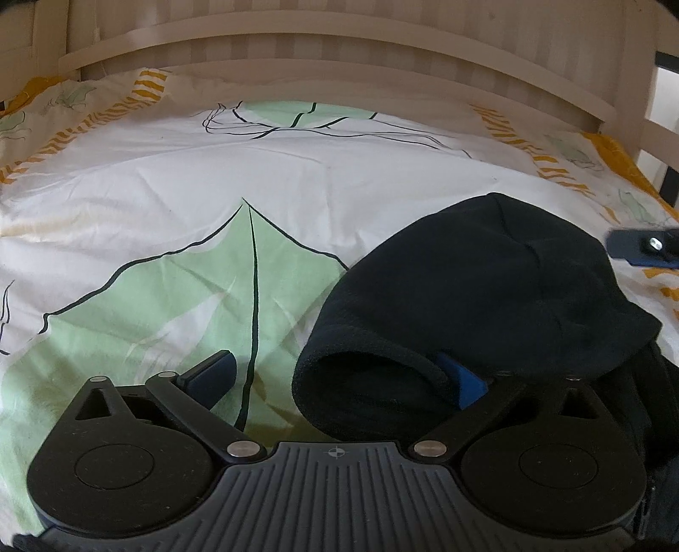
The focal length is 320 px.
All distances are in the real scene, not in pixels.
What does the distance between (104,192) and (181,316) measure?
0.148 metres

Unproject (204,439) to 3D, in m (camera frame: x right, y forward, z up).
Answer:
(-0.030, 0.063, -0.036)

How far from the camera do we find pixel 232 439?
6.4 cm

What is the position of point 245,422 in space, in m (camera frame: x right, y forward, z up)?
(-0.037, 0.118, -0.056)

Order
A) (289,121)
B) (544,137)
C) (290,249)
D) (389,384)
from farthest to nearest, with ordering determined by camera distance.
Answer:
(544,137), (289,121), (290,249), (389,384)

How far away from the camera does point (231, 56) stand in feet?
2.149

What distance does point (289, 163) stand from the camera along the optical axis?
227 mm

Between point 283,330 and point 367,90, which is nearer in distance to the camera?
point 283,330

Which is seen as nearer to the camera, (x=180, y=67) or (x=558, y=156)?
(x=558, y=156)

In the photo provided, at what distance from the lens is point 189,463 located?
5.4 cm

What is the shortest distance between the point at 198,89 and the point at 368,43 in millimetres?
443

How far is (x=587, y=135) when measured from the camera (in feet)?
2.095

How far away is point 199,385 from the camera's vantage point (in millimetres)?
98

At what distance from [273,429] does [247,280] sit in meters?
0.085

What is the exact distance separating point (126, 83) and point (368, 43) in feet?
2.088

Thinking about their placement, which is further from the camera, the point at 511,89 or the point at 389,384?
the point at 511,89

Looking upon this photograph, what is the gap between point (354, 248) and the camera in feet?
0.655

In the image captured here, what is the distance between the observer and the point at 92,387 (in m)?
0.074

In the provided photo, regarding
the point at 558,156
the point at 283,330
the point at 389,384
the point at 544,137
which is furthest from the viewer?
the point at 544,137

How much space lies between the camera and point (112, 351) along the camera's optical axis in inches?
4.70

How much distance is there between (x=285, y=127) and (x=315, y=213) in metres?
0.223

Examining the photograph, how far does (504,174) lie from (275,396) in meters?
0.288

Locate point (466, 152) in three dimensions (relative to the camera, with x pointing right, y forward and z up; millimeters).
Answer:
(165, 351, 167)
